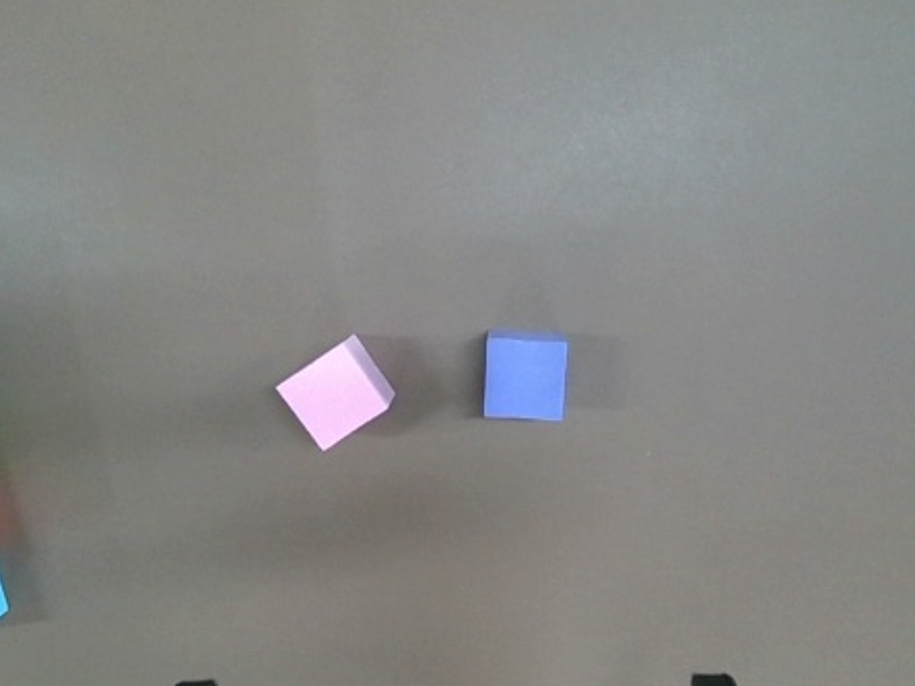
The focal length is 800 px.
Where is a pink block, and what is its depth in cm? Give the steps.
Location: (336, 392)
Endpoints: (299, 419), (376, 368)
Apparent size = √((376 - 299)² + (419 - 368)²) = 92 px
True size ≈ 6.9 cm
Depth = focal length × true size / apparent size = 800 × 6.9 / 92 = 60.0 cm
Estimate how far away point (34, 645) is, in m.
0.695
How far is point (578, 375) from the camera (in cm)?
65.5
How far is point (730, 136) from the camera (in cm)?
61.9
